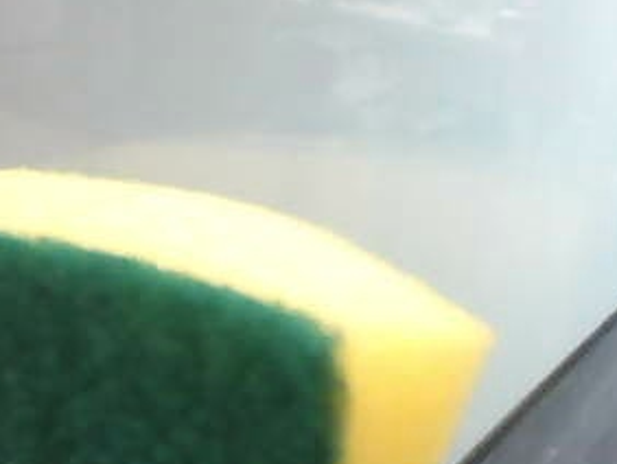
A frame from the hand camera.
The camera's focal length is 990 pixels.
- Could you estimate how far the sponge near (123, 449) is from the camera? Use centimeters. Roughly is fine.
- about 9 cm
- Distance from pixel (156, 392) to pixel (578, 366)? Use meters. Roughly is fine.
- about 2.68 m
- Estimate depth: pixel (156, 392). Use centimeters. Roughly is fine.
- about 9 cm
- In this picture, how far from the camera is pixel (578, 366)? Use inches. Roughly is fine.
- about 104 in
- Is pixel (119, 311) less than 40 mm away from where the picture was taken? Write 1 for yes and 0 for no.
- 0
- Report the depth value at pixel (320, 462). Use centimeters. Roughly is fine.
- about 8 cm
